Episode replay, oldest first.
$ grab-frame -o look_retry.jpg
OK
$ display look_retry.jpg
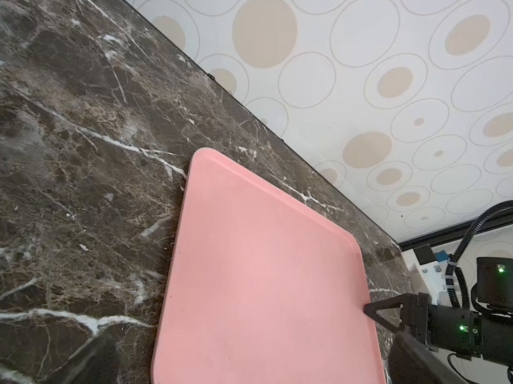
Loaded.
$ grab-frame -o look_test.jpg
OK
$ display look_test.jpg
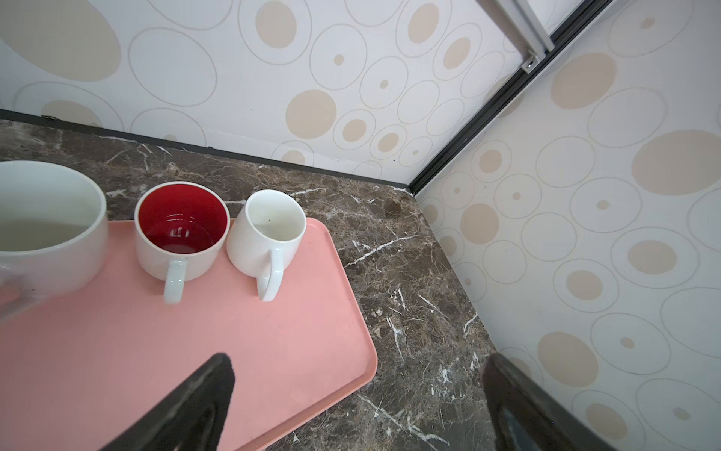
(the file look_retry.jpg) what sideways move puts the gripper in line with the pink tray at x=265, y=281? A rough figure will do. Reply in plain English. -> The lateral offset of the pink tray at x=265, y=281 from the gripper fingertips is 22 millimeters right.
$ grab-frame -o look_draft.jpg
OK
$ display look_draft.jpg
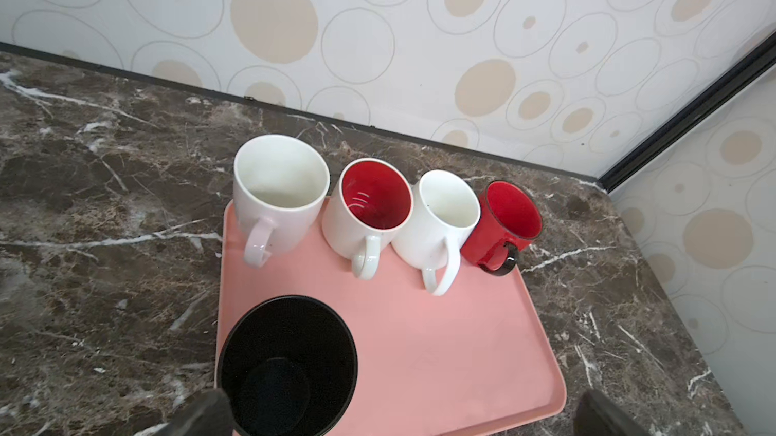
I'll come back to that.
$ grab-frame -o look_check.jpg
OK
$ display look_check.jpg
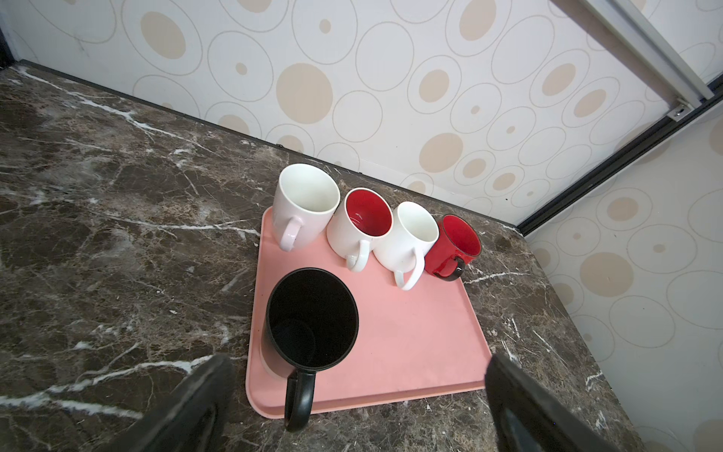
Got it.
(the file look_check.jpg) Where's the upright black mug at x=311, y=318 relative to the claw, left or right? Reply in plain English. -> To grasp the upright black mug at x=311, y=318, the jaws have to slide left.
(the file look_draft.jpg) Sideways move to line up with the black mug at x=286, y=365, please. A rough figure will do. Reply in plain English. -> Measured left/right from the fingertips, the black mug at x=286, y=365 sits 99 millimeters left.
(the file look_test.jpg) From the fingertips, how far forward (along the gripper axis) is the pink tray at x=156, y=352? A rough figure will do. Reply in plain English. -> For the fingertips to be even with the pink tray at x=156, y=352, the arm must advance 118 millimeters.
